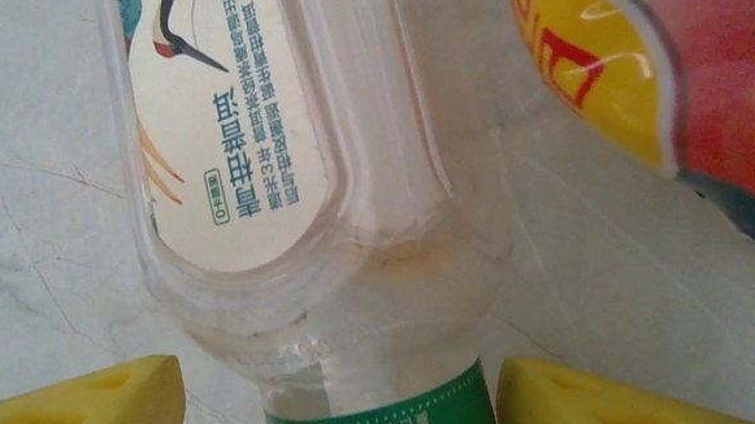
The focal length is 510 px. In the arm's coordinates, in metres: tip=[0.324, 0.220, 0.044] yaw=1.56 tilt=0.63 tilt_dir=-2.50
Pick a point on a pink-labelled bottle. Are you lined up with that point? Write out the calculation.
Pink-labelled bottle: pixel (651, 47)
Going straight down, the gripper lands at: (341, 384)
Offset right in the image ≈ 0.046 m
Offset up in the image ≈ 0.049 m
Image right, in the arm's axes = (cos(yaw), sin(yaw)) = (cos(1.56), sin(1.56)) = (0.011, 1.000)
Image up, in the arm's axes = (-sin(yaw), cos(yaw)) = (-1.000, 0.011)
Move = offset right * image right + offset up * image up = 0.046 * (0.011, 1.000) + 0.049 * (-1.000, 0.011) = (-0.048, 0.047) m
Target = tip + move = (0.324, 0.220) + (-0.048, 0.047) = (0.276, 0.267) m
Distance to move = sqrt((-0.048)^2 + 0.047^2) = 0.067 m
Lined up (within 0.02 m)? 0.067 >= 0.02, so no
